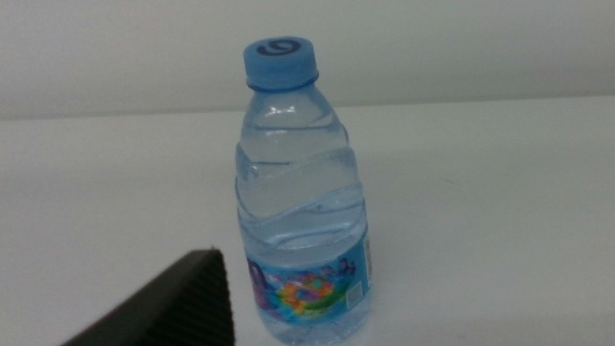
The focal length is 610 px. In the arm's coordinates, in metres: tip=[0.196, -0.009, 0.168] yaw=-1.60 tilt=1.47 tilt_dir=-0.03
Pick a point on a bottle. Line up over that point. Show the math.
Bottle: at (299, 198)
Spot straight below the gripper: below the image
Offset right in the image ≈ -0.056 m
Offset up in the image ≈ 0.153 m
Image right, in the arm's axes = (cos(yaw), sin(yaw)) = (cos(-1.60), sin(-1.60)) = (-0.029, -1.000)
Image up, in the arm's axes = (-sin(yaw), cos(yaw)) = (1.000, -0.029)
Move = offset right × image right + offset up × image up = -0.056 × (-0.029, -1.000) + 0.153 × (1.000, -0.029) = (0.155, 0.052) m
Goal = tip + move = (0.196, -0.009) + (0.155, 0.052) = (0.351, 0.043) m
Distance to move = √(0.155² + 0.052²) = 0.163 m
Lined up already (within 0.02 m)? 0.163 ≥ 0.02, so no
